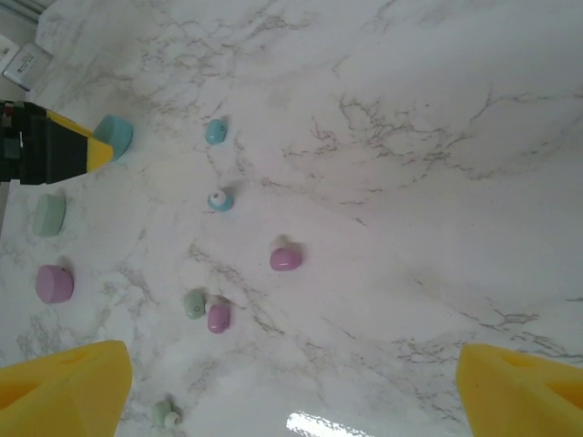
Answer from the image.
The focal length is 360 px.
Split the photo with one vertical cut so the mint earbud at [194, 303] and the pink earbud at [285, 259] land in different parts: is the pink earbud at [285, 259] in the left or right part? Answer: right
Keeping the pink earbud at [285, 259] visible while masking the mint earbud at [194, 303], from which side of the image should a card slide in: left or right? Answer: left
